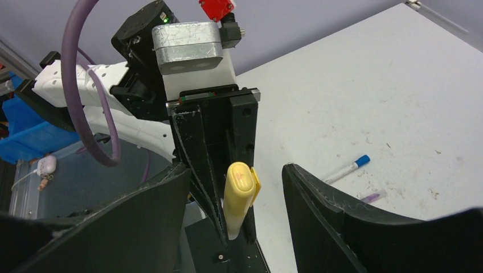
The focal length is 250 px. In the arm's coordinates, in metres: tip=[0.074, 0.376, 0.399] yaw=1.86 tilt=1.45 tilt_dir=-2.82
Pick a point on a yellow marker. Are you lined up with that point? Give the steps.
Yellow marker: pixel (242, 187)
Where the gripper would land, going straight down: (234, 166)
Gap right in the image: about 0.005 m
Gap up in the image: about -0.014 m
Image right, in the arm's axes = (cos(yaw), sin(yaw)) = (cos(1.86), sin(1.86)) = (-0.285, 0.958)
Image up, in the arm's axes = (-sin(yaw), cos(yaw)) = (-0.958, -0.285)
Move = gap right * image right + gap up * image up = 0.005 * (-0.285, 0.958) + (-0.014) * (-0.958, -0.285) = (0.012, 0.009) m
Target = tip + move = (0.074, 0.376) + (0.012, 0.009) = (0.086, 0.385) m
Length of the move = sqrt(0.012^2 + 0.009^2) = 0.015 m
Lined up (within 0.02 m)? 0.015 < 0.02, so yes
